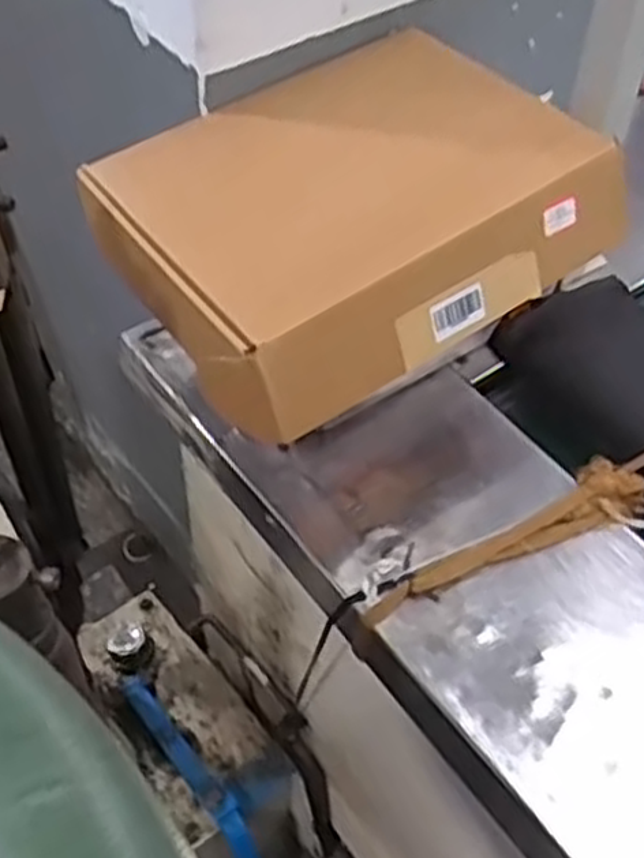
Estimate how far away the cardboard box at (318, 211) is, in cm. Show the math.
Endpoints: (198, 379), (619, 147)
Actual span ≈ 39.0 cm
Span in pixels = √((619 − 198)² + (379 − 147)²) = 481 px
Focal length ≈ 960 px
Depth = focal length × actual span / span in pixels = 960 × 39.0 / 481 = 77.8 cm
